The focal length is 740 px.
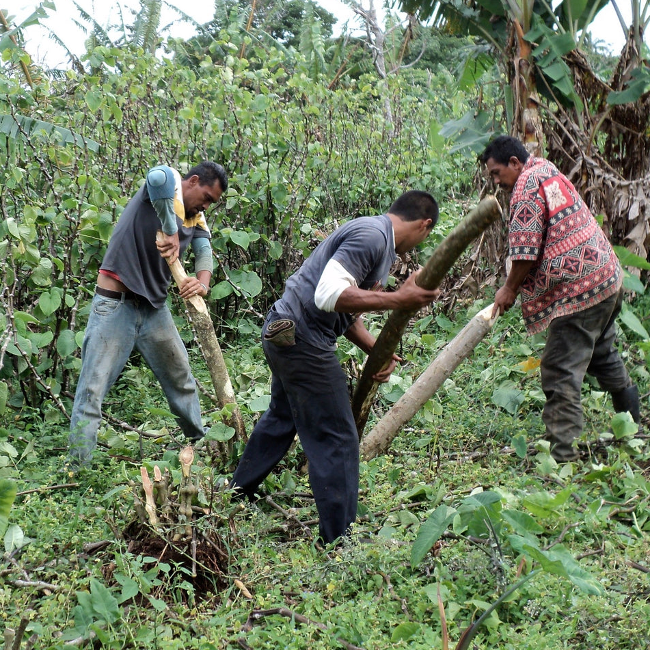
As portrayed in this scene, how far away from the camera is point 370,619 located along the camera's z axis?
282 cm

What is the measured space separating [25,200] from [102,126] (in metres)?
1.25

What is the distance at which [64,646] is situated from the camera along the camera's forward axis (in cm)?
250

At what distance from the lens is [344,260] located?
3.34 metres

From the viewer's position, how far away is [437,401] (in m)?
4.97

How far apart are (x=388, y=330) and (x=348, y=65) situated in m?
14.5

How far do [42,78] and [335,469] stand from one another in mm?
4855

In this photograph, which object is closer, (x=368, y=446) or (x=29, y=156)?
(x=368, y=446)

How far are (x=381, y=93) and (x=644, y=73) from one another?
5295mm

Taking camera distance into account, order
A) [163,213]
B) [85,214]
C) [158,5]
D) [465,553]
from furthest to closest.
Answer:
[158,5]
[85,214]
[163,213]
[465,553]

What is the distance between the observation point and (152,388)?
576 centimetres

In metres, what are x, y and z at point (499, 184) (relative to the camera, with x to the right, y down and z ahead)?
(1.10, -0.89, 4.69)

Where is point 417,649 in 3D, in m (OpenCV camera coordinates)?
(0.32, 1.13, 2.59)

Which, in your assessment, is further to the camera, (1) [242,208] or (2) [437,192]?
(2) [437,192]

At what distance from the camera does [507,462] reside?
4.57 metres

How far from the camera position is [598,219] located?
551 centimetres

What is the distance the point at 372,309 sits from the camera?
3281 mm

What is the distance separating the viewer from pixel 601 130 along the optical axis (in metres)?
6.51

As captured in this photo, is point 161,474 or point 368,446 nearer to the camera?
point 161,474

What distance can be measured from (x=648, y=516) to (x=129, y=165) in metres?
4.77

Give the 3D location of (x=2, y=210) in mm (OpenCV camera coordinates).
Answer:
(-2447, -866, 5579)

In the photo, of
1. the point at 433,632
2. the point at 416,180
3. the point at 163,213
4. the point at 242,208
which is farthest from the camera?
the point at 416,180

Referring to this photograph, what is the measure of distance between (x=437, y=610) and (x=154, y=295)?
2.54 m
